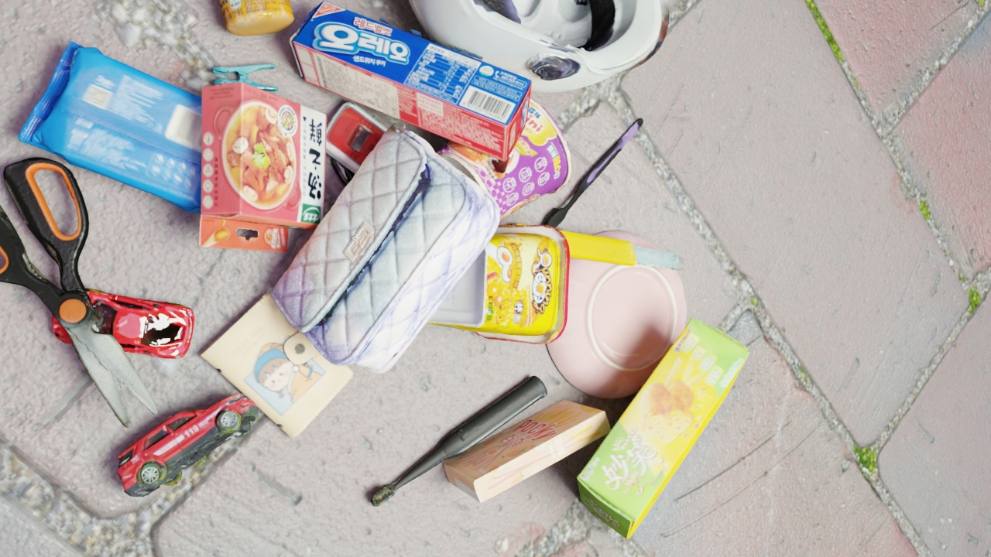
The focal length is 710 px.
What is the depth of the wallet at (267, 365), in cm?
65.0
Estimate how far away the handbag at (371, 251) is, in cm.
60.7
